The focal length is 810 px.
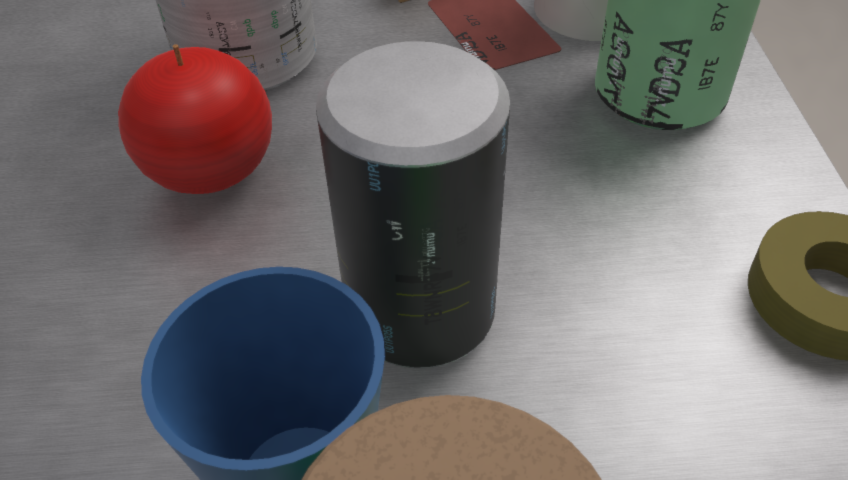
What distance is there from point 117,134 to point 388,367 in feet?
0.722

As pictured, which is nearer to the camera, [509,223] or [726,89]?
[509,223]

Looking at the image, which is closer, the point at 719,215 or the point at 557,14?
the point at 719,215

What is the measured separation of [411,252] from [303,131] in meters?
0.188

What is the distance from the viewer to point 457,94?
0.272 metres

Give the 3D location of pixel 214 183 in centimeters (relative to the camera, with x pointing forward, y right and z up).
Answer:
(39.1, -10.1, 2.7)

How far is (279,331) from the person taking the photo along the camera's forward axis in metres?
0.286

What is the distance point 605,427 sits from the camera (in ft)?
1.059

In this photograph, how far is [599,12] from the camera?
19.22 inches

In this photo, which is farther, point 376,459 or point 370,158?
point 370,158

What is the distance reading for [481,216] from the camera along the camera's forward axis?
11.23 inches

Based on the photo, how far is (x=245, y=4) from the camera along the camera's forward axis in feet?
1.400

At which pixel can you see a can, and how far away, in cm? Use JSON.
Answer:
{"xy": [418, 193], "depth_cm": 26.4}

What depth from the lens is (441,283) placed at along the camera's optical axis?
11.78 inches

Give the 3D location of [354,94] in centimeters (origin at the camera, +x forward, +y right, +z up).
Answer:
(27.3, -2.3, 4.9)

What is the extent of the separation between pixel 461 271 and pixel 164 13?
252 millimetres

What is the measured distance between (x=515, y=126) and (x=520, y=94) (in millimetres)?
29

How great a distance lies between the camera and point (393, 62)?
0.285 meters
